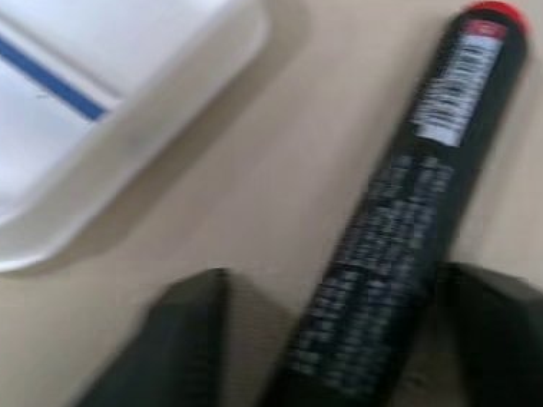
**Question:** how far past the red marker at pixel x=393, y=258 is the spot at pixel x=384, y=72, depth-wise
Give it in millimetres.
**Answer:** Approx. 35 mm.

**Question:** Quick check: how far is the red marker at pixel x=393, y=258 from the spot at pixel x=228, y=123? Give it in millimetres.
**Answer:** Approx. 49 mm.

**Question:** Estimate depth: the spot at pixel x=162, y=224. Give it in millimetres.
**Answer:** Approx. 112 mm.

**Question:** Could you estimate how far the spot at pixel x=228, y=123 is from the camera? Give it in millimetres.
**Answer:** Approx. 122 mm.

